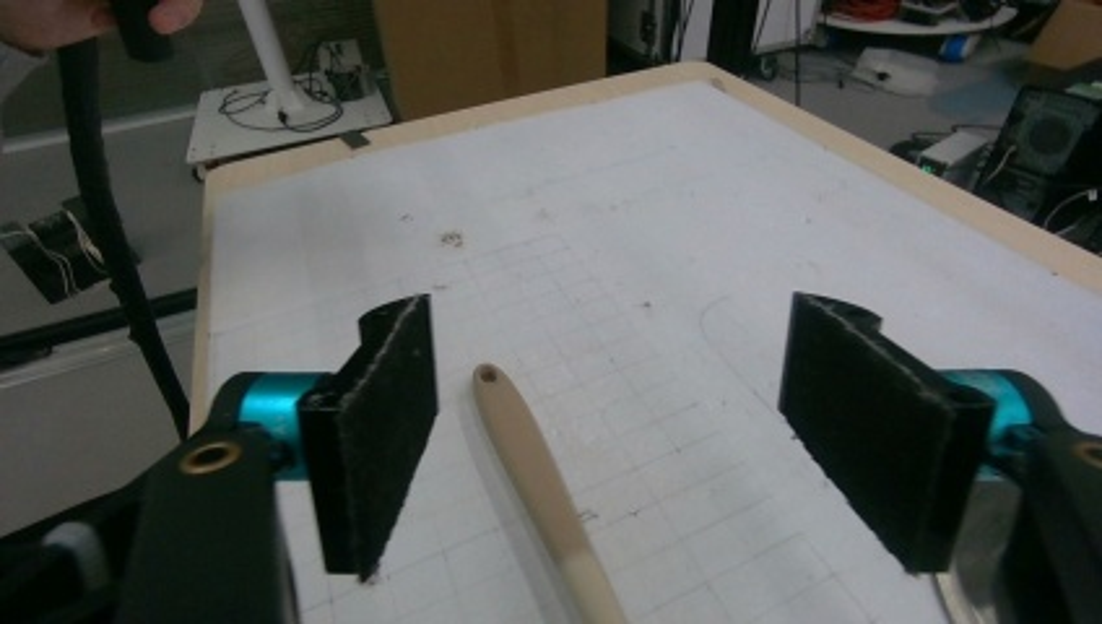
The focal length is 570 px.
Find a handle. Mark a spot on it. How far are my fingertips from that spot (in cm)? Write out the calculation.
Where the fingertips would meet: at (595, 344), depth ~ 11.2 cm
Handle: at (502, 409), depth ~ 27.9 cm
Forward = object depth - fingertip depth = 27.9 - 11.2 = 16.7 cm
Right of the fingertips ~ -3.3 cm
Down from the fingertips ~ 4.2 cm
Total distance = sqrt(forward**2 + right**2 + down**2) = sqrt(16.7**2 + (-3.3)**2 + 4.2**2) = 17.5 cm
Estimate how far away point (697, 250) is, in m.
0.395
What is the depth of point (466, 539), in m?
0.248
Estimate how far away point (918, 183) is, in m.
0.447
